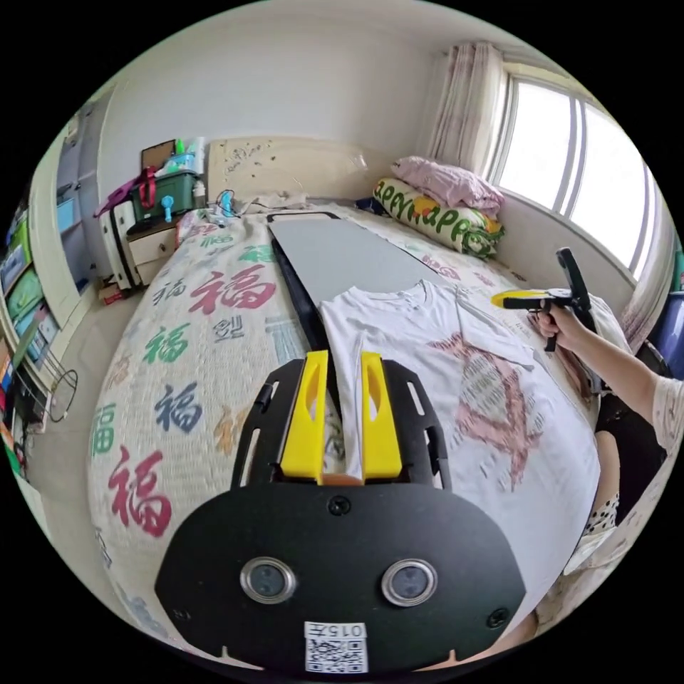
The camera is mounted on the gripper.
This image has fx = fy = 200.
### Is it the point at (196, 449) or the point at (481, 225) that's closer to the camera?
point at (196, 449)

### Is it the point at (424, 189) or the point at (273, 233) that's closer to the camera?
point at (273, 233)

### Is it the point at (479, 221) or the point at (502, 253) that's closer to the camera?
point at (479, 221)

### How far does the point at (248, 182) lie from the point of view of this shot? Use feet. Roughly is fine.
7

